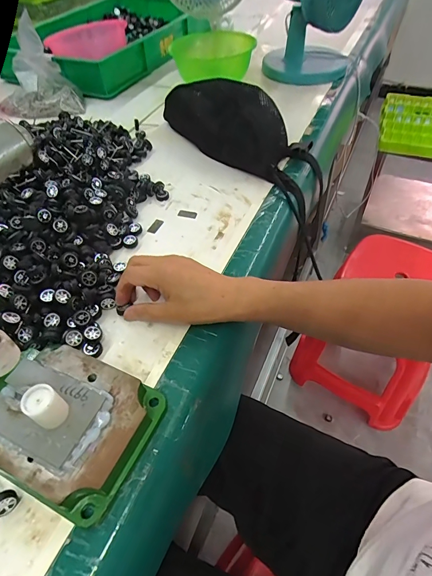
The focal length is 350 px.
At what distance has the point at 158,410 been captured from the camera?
32.1 cm

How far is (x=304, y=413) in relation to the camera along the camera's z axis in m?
1.138

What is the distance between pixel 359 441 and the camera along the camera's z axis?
1.070 meters

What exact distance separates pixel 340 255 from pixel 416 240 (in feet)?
0.959

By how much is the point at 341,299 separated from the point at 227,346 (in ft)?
0.448

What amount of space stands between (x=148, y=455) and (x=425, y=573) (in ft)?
0.785

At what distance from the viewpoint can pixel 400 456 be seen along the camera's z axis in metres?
1.051

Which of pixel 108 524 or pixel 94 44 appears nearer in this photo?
pixel 108 524

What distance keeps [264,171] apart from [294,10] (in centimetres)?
48.6

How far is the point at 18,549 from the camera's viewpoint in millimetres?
266

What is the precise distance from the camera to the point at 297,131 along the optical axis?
0.979 m

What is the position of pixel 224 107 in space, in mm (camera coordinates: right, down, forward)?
(15, -300, 579)

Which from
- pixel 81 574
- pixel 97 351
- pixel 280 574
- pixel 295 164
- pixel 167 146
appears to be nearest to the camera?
pixel 81 574

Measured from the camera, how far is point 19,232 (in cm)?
42.1

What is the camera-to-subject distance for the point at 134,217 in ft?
1.671

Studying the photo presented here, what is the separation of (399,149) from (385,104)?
396mm

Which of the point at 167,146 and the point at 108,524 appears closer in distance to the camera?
the point at 108,524

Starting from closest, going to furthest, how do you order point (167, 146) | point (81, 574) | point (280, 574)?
point (81, 574) → point (280, 574) → point (167, 146)

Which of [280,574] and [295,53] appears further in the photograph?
[295,53]

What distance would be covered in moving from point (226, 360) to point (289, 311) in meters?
0.103

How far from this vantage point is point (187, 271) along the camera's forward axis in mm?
365

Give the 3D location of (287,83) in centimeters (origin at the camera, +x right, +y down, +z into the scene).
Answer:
(16.9, -48.0, 82.1)

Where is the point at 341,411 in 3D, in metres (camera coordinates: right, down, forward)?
(0.389, 0.384, 1.087)
